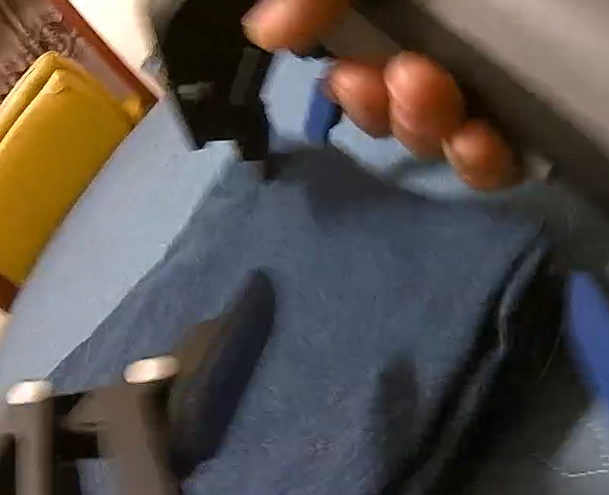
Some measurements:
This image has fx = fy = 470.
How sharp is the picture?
The picture is blurry, with soft edges on most things in view.
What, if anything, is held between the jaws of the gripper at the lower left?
Nothing can be seen held between its jaws, though they are over or near the dark blue cloth.
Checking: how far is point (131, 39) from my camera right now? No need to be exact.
Its depth is about 2260 millimetres.
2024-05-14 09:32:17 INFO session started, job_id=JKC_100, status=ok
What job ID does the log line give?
JKC_100
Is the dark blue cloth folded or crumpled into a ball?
Folded
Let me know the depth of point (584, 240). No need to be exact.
About 168 millimetres.
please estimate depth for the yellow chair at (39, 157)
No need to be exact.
Depth: 1555 millimetres.
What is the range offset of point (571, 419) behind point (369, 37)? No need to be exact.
35 millimetres, approximately.
